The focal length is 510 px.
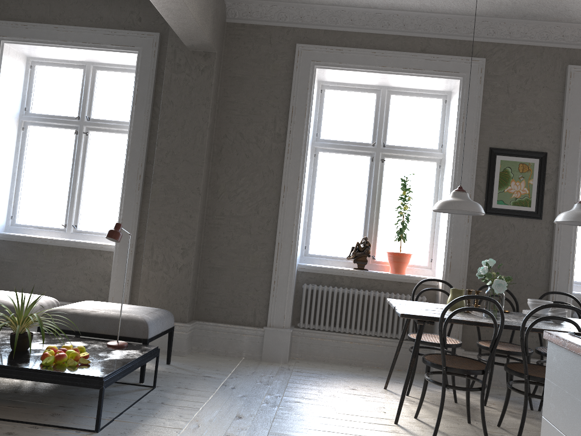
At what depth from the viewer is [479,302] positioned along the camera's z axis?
4286mm

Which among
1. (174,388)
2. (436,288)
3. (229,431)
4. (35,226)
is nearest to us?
(229,431)

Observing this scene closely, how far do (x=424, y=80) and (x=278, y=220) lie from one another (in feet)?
6.31

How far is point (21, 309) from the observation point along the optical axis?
3204 mm

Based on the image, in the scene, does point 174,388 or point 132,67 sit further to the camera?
point 132,67

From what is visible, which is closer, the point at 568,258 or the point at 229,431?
the point at 229,431

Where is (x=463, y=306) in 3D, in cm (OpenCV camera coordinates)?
(128, 65, 369)

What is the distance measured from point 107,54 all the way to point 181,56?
0.89 m

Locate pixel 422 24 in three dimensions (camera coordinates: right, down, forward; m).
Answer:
(1.23, -1.80, 4.66)

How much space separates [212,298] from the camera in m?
4.77

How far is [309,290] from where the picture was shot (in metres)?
4.79

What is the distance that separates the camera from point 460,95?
4.63 meters

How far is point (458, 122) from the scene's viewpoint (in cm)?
462

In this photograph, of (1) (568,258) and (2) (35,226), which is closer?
(1) (568,258)

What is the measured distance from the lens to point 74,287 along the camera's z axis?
5131 mm

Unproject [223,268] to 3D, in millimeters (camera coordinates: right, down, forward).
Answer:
(-627, 471, 4772)

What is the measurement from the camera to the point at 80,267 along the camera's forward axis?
513 cm

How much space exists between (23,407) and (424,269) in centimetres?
352

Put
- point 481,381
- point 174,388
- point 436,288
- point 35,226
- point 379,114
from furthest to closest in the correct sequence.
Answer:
point 35,226 → point 379,114 → point 436,288 → point 174,388 → point 481,381

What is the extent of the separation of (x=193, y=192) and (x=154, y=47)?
4.90 feet

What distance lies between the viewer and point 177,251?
4618 millimetres

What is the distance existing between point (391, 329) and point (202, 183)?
225cm

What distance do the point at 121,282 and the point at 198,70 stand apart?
2.11 meters
